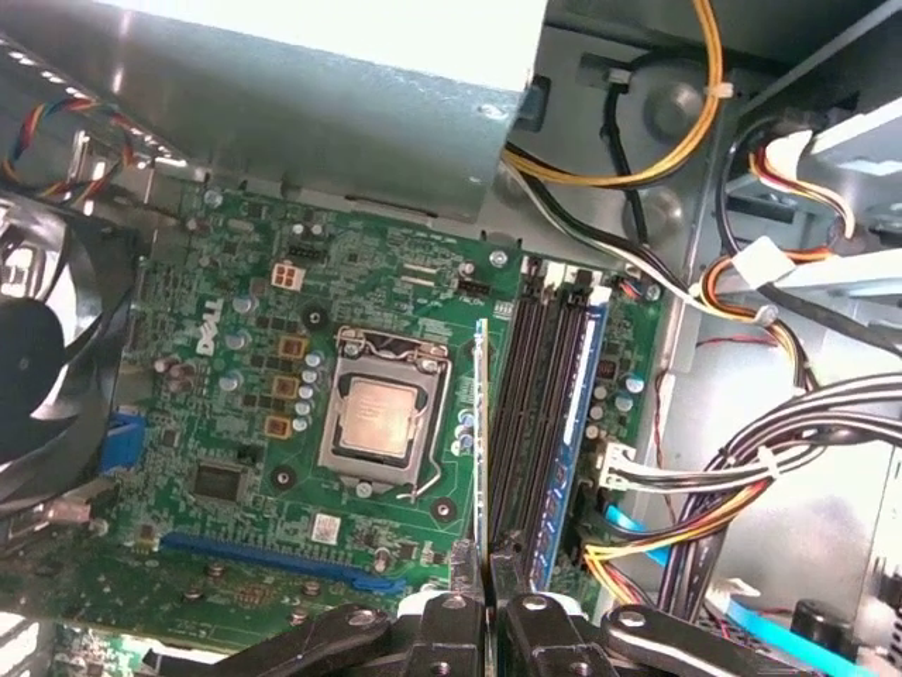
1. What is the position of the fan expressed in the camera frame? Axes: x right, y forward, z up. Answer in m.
-0.123, 0.177, 0.027
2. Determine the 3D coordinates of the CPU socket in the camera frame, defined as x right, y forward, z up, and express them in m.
-0.027, 0.251, -0.017
